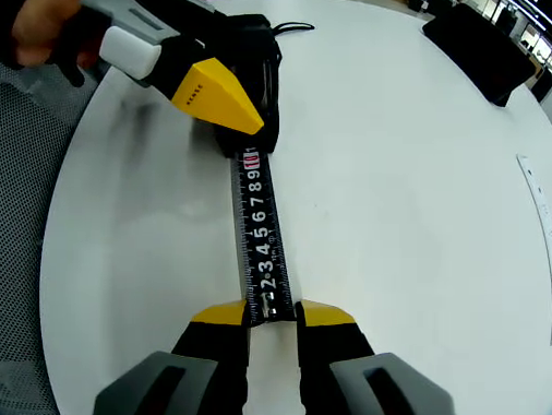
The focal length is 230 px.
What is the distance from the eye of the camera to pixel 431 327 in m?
0.121

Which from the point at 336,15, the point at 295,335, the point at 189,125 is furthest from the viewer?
the point at 336,15

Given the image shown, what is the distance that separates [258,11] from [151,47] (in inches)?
12.65

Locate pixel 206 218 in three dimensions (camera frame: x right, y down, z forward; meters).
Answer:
(-0.045, 0.008, 0.146)

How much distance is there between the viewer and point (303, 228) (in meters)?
0.146

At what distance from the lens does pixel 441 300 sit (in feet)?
0.419

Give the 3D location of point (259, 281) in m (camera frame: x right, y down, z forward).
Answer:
(-0.009, 0.039, 0.119)

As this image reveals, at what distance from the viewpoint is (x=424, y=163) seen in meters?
0.171

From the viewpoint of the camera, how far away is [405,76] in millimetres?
222

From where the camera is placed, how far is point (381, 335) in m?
0.120

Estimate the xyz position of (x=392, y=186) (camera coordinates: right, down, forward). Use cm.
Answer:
(8.9, -1.5, 16.1)

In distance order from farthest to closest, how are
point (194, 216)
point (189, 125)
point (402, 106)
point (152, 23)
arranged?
point (402, 106) > point (189, 125) > point (194, 216) > point (152, 23)

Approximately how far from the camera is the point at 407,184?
16.2 cm

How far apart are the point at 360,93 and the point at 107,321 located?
0.291 m

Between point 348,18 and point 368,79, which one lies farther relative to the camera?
point 348,18

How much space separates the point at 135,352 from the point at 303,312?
0.114 m

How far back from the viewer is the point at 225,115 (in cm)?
11.2

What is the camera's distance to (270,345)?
4.65 inches

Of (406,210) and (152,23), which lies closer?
(152,23)

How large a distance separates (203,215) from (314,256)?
0.249 feet

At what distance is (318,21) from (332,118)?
0.751 ft

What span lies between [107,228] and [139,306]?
63 mm

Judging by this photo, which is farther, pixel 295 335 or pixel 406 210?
pixel 406 210
